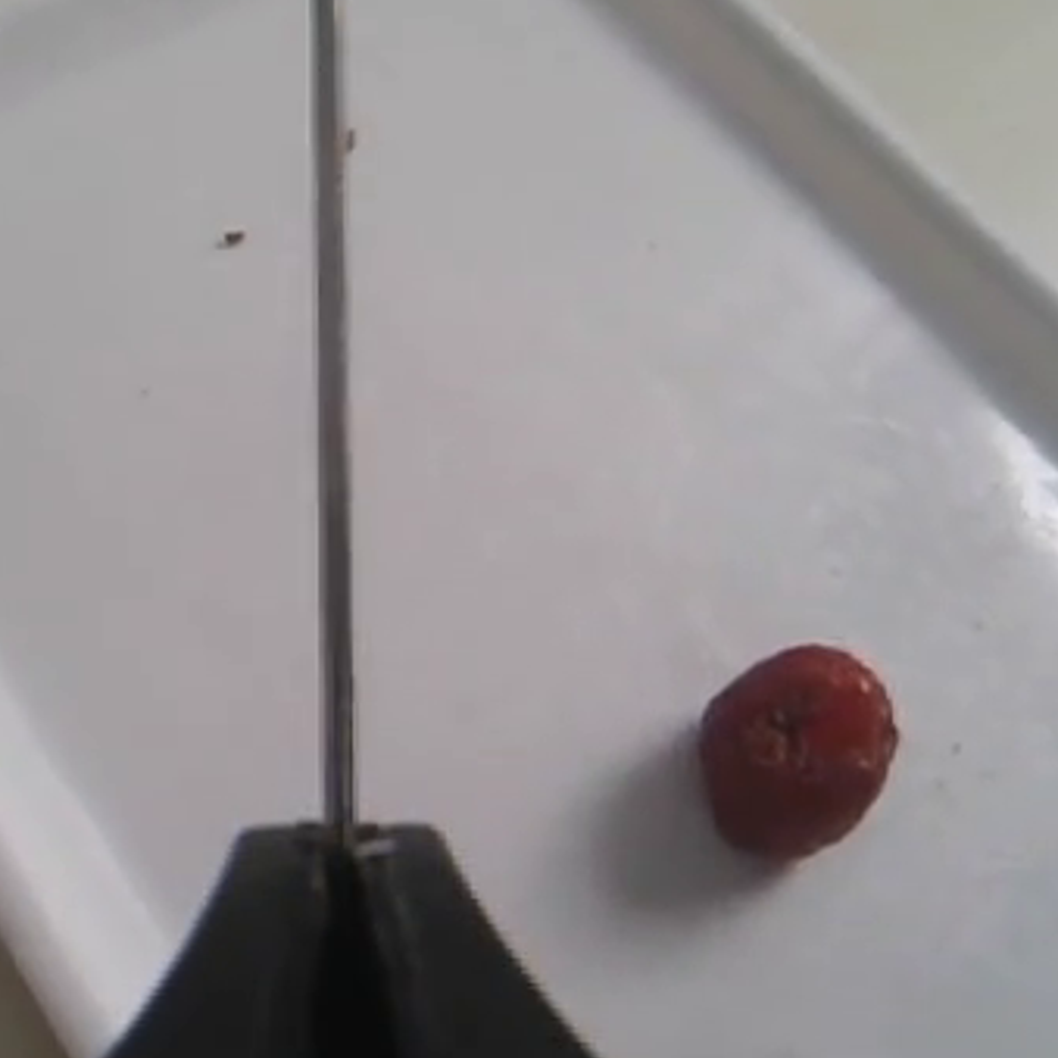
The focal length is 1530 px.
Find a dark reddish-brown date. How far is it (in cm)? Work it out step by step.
Position in the image: (797, 747)
Edge pixels: (706, 798), (890, 706)
Size in pixels = sqrt((890 - 706)**2 + (798 - 706)**2) = 206 px
Physical size ~ 2.6 cm
Distance = focal length * physical size / size in pixels = 1530 * 2.6 / 206 = 19.3 cm
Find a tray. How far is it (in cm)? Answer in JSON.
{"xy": [713, 397], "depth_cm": 24.8}
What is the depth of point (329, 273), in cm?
24.8
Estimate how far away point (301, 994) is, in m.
0.090
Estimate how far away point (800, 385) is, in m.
0.251
